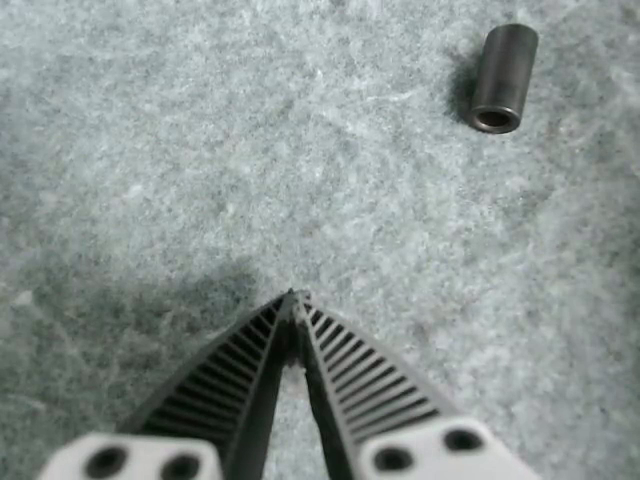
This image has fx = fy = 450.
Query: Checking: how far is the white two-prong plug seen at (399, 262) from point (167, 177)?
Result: I can't find the white two-prong plug in this picture.
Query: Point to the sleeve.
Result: (500, 79)
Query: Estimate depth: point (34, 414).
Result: 5.6 in
